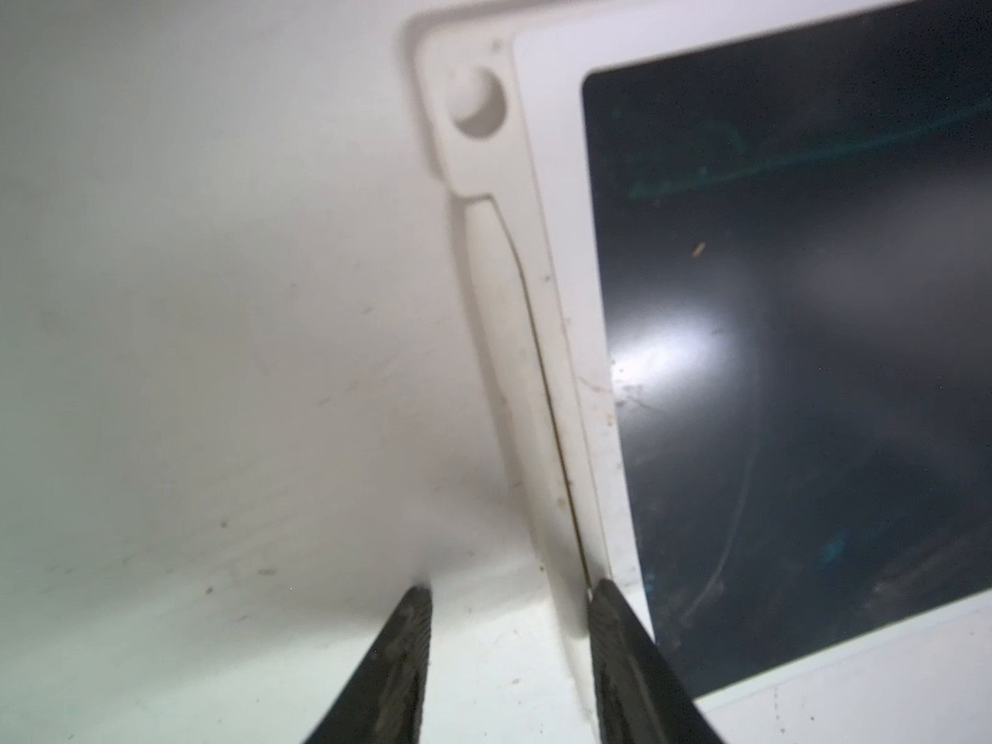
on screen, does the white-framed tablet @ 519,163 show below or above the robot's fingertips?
In the photo, the white-framed tablet @ 519,163 is above the robot's fingertips.
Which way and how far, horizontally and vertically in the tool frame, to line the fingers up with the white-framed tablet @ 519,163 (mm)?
It's 1 millimetre right and 85 millimetres up.
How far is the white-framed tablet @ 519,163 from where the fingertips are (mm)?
86 millimetres from the fingertips.
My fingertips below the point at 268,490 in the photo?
Yes.
